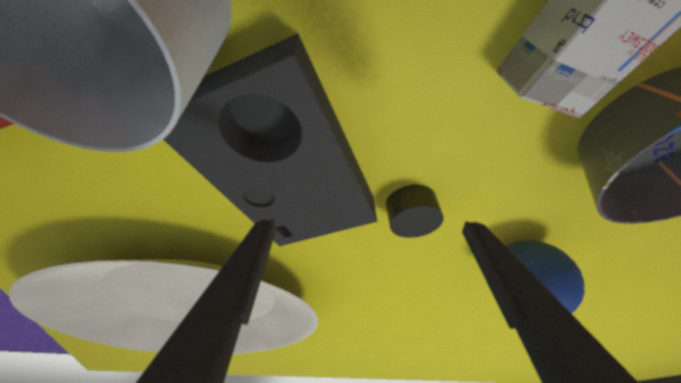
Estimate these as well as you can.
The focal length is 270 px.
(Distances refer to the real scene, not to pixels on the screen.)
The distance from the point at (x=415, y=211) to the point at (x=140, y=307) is 13.5 inches.
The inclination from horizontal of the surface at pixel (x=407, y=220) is 0°.
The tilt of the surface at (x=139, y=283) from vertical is 90°.
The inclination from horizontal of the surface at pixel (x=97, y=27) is 88°.
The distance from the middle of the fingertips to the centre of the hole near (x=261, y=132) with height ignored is 1.8 inches.
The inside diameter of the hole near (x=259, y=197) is 0.7 inches.
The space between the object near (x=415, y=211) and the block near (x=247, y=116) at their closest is 0.4 inches.
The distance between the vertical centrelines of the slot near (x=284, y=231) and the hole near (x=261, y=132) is 3.2 inches.
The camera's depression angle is 42°.
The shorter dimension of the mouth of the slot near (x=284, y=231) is 0.3 inches.
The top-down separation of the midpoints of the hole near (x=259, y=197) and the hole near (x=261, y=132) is 1.9 inches.
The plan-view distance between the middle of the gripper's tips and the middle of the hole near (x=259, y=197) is 2.7 inches.
